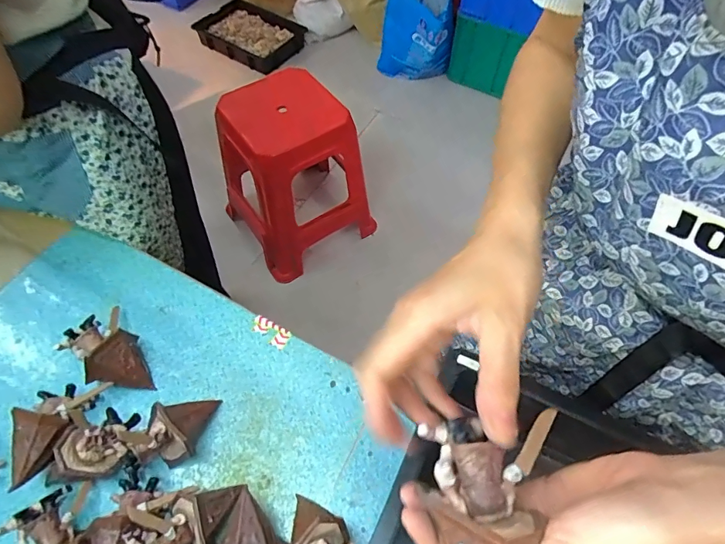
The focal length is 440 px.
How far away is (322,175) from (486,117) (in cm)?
69.7

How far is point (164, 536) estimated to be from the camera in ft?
1.216

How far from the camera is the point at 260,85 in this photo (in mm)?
1108

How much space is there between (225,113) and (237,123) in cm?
3.6

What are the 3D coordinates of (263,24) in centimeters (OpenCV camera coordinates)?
(-41.3, -103.0, 181.4)

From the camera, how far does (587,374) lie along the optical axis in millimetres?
435

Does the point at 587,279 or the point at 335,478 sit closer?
the point at 587,279

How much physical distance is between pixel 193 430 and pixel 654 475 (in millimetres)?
395

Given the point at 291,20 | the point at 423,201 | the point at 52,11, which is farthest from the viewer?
the point at 291,20

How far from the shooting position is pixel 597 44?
229 millimetres

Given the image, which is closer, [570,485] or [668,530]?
[668,530]

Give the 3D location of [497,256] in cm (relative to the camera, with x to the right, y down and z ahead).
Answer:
(7.4, -0.8, 23.9)

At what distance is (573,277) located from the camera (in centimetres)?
38.3

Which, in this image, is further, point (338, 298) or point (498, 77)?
point (498, 77)

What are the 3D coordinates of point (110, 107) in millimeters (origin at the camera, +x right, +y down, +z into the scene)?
(-286, -187, 494)

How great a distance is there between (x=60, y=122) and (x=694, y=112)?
55.4 cm

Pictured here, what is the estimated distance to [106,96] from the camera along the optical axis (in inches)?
19.37

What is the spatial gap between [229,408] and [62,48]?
1.357 ft

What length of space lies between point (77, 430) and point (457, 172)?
152.9 centimetres

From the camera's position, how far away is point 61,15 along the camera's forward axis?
0.457 m

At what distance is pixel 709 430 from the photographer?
0.391m

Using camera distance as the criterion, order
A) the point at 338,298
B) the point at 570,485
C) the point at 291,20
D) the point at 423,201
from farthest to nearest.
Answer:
the point at 291,20, the point at 423,201, the point at 338,298, the point at 570,485

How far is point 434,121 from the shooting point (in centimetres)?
171.9
